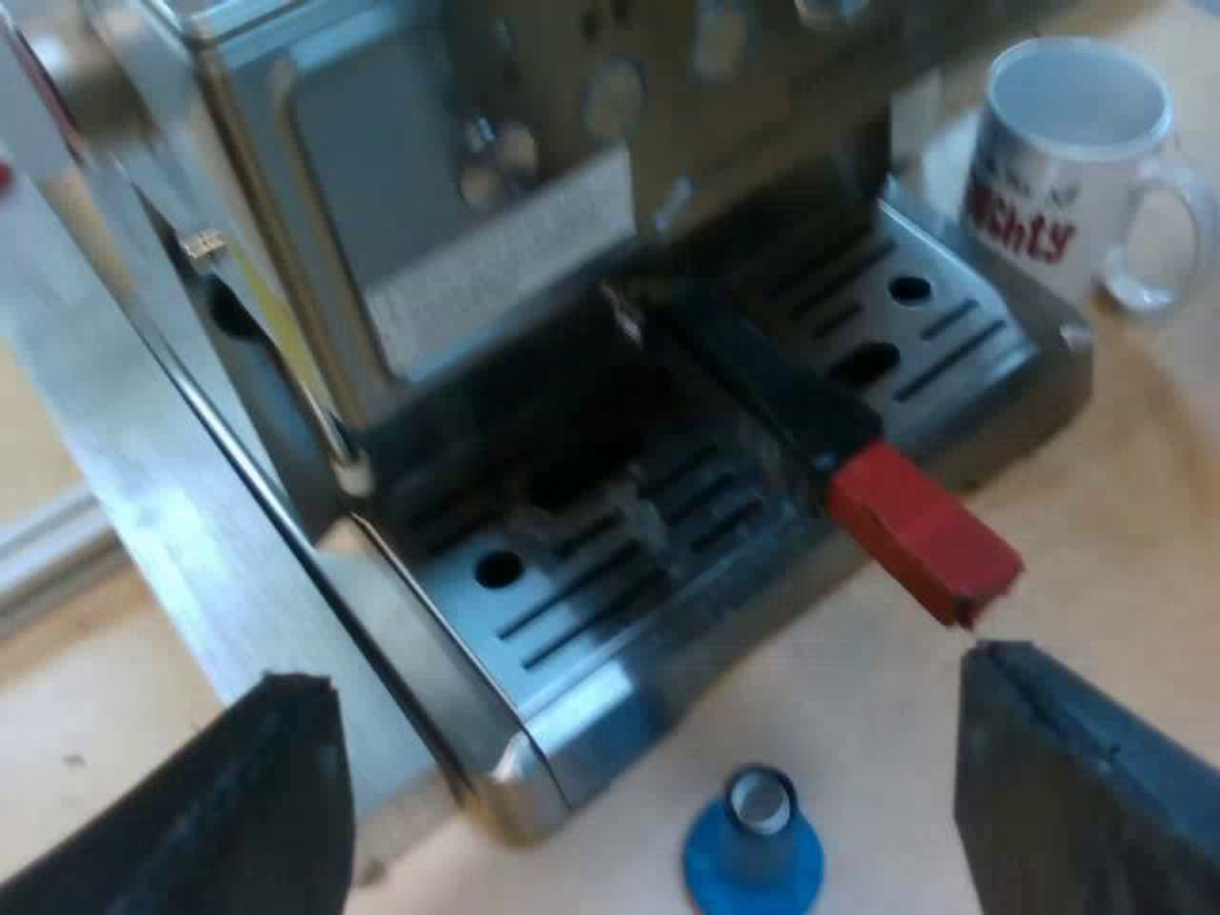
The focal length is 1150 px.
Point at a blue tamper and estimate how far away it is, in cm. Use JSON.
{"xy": [753, 858], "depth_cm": 37.8}
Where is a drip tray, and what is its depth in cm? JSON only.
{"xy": [553, 610], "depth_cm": 42.5}
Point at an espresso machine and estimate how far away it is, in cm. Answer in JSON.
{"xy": [477, 210], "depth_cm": 24.2}
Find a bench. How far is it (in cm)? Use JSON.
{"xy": [1123, 536], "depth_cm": 49.8}
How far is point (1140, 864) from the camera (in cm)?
8.3
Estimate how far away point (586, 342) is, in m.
0.480
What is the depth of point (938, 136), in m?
0.650
